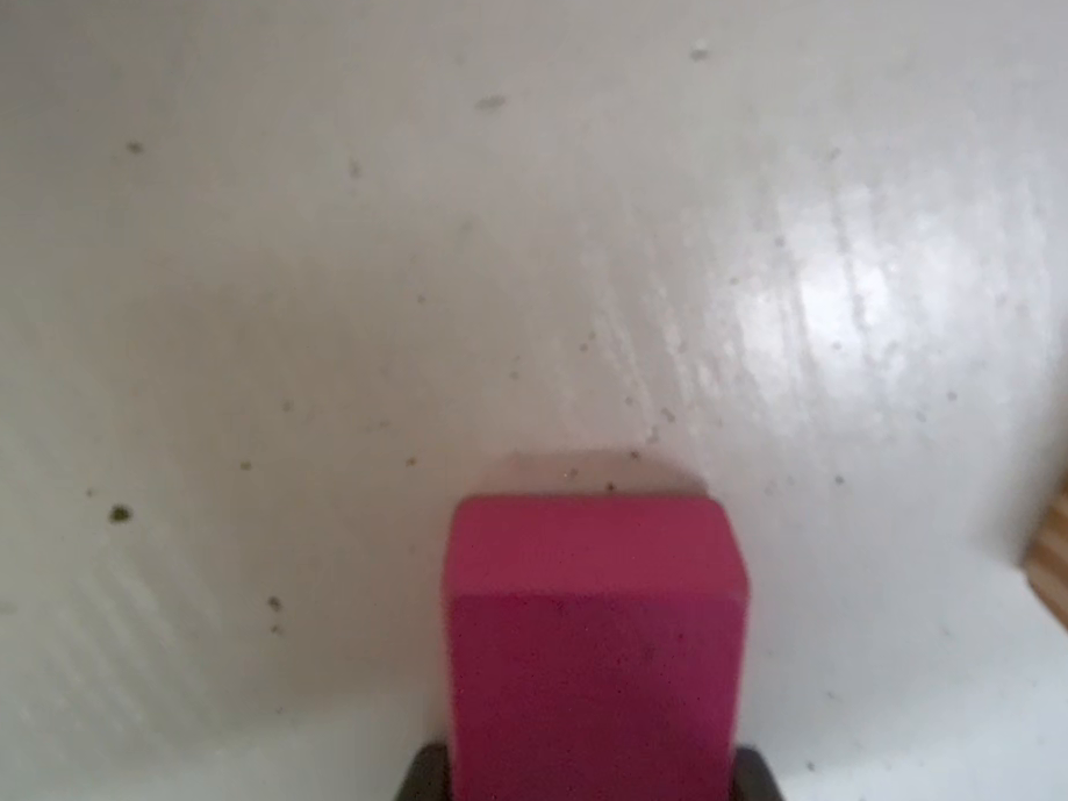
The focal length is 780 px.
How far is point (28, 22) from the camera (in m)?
0.06
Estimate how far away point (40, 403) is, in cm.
7.2
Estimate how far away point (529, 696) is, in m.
0.07
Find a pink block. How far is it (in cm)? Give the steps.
Pixel: (597, 589)
Endpoints: (452, 762), (730, 762)
Size in pixels = 730 - 452 = 278 px
Actual size: about 2.7 cm
Distance from the camera = focal length * actual size / size in pixels = 780 * 2.7 / 278 = 7.6 cm
